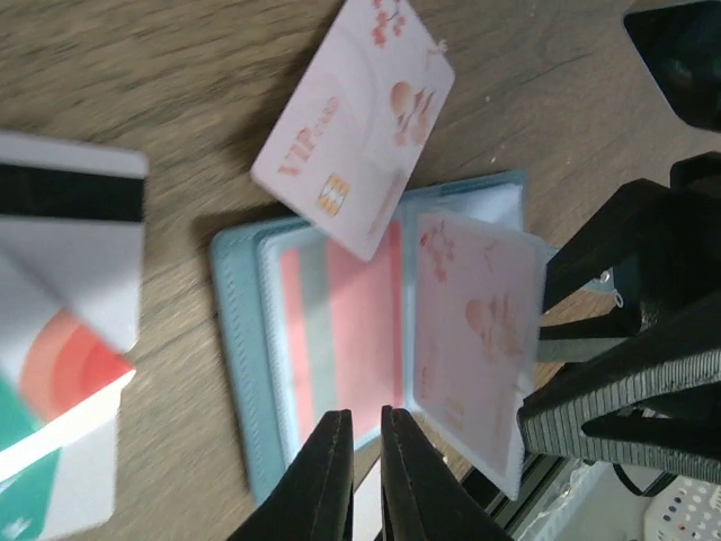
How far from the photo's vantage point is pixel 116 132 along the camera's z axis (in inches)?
4.29

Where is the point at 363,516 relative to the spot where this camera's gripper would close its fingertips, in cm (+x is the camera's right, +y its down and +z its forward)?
(-0.1, 8.1, 11.4)

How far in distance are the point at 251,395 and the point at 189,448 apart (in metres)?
0.03

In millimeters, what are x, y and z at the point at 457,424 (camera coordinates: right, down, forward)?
(35, 56, 165)

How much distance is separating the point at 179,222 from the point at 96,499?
8.5 cm

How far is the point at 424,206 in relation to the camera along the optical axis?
0.562ft

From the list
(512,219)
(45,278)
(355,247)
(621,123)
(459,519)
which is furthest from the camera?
(621,123)

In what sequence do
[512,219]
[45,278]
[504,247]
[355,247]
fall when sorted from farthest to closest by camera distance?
[512,219]
[355,247]
[504,247]
[45,278]

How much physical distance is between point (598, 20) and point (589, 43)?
0.52 inches

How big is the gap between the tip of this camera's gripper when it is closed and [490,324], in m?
0.06

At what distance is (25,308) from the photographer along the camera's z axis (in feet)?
0.34

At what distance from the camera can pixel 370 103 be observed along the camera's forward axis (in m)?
0.15

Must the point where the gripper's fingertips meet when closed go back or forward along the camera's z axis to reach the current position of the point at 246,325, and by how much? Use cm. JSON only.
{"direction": "forward", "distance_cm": 4.0}

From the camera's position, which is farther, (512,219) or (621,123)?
(621,123)

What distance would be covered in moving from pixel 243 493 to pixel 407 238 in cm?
11.2

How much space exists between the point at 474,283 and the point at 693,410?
0.231ft

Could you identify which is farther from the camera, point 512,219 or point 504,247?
point 512,219

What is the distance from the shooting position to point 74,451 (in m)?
0.12

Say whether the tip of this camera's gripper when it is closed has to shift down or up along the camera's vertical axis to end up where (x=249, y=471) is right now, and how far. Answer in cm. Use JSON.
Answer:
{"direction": "down", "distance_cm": 3.6}

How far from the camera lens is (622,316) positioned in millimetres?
169

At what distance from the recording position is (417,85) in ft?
0.54

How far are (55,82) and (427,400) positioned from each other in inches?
6.19

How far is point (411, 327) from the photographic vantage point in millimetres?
181

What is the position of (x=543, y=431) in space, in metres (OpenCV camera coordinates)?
(0.047, 0.041, 0.115)

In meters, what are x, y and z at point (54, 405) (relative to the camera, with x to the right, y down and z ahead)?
(-0.080, 0.034, 0.113)

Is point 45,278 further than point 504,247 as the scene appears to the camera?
No

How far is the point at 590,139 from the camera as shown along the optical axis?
25.8 cm
